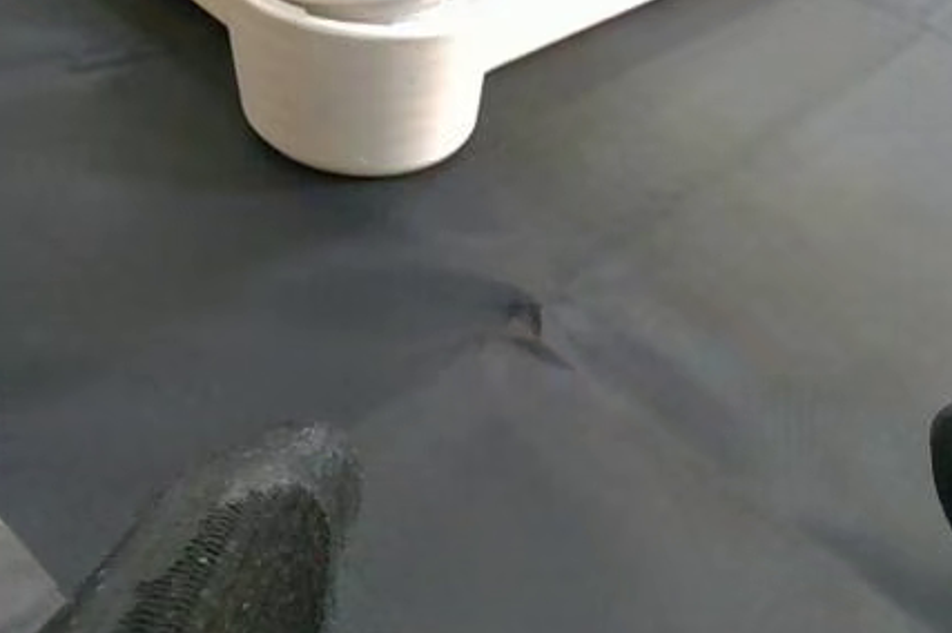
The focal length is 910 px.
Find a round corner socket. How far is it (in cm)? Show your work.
Pixel: (351, 99)
Edges: (229, 28), (475, 120)
Span in pixels = sqrt((475 - 229)^2 + (120 - 28)^2) = 263 px
True span ≈ 5.8 cm
Depth = focal length * true span / span in pixels = 910 * 5.8 / 263 = 20.1 cm
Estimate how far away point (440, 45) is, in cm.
19.1
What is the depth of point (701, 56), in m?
0.285
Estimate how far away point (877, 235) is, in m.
0.237
